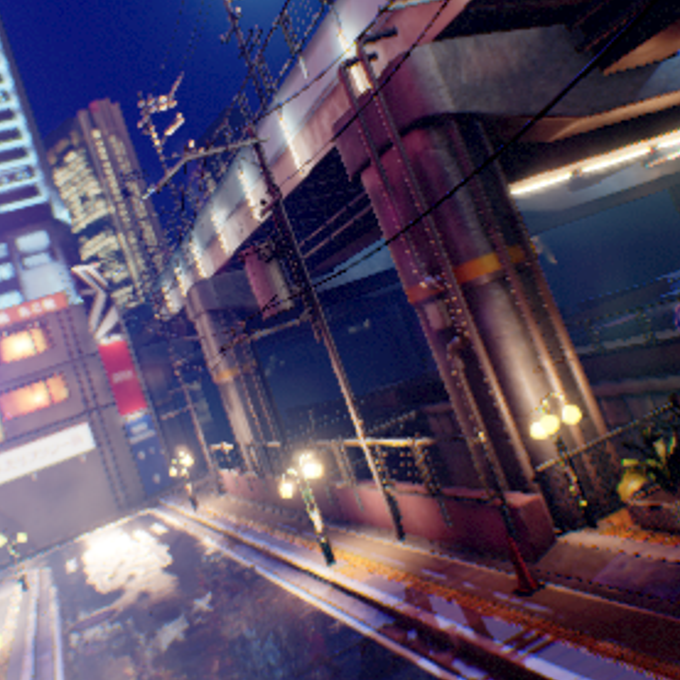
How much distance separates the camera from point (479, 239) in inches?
591

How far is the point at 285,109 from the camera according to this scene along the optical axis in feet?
71.6

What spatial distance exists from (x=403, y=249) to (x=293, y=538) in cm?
922

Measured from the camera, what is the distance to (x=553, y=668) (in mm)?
10157

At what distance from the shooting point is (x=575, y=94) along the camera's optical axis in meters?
15.6

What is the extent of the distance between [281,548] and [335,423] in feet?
84.5

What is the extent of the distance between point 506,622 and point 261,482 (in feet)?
60.4

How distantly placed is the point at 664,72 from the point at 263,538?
1610cm

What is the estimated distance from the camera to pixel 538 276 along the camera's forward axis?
1504 cm

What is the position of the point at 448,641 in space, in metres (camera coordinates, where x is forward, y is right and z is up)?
(12.48, 1.56, -4.37)

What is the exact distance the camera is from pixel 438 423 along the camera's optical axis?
128ft

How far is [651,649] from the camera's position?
9798 millimetres

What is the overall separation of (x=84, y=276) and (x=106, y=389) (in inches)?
270

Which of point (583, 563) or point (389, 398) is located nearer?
point (583, 563)

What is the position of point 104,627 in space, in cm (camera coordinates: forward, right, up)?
(2094, -610, -720)

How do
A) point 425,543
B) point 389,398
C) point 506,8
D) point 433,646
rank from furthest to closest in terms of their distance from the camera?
point 389,398, point 425,543, point 506,8, point 433,646

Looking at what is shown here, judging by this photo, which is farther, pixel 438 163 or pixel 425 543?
pixel 425 543

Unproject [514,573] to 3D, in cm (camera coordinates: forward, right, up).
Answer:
(1370, 282, -371)

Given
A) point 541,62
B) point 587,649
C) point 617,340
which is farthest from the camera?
point 617,340

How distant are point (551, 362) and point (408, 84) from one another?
5830mm

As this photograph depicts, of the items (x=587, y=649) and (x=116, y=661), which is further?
(x=116, y=661)

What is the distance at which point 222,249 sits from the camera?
32461 millimetres

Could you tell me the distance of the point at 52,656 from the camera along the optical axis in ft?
65.4
